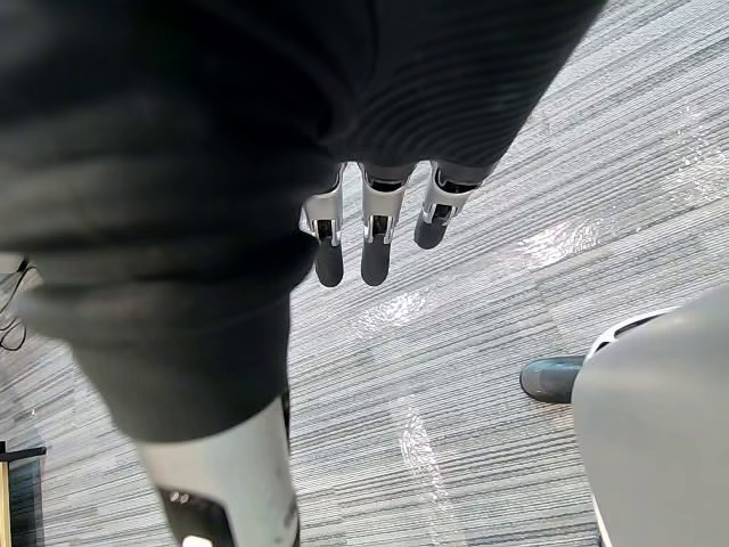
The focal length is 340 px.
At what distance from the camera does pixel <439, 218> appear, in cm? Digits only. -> 14.5
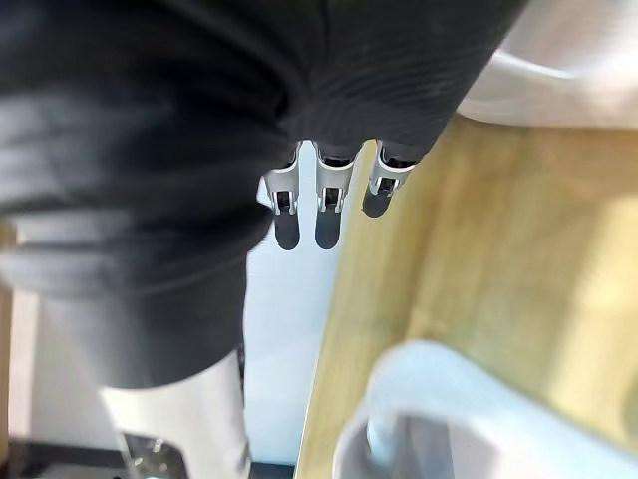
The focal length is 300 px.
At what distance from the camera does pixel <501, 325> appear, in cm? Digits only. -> 19.4
